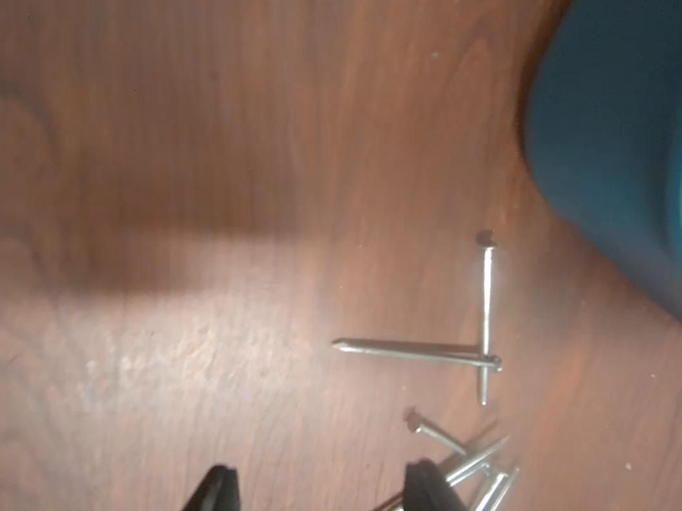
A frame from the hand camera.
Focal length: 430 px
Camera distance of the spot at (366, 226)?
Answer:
14.9 centimetres
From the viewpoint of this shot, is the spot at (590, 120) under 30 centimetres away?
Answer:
Yes
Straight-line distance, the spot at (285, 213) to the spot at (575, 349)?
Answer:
16.1 centimetres
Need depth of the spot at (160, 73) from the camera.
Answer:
11.1 centimetres
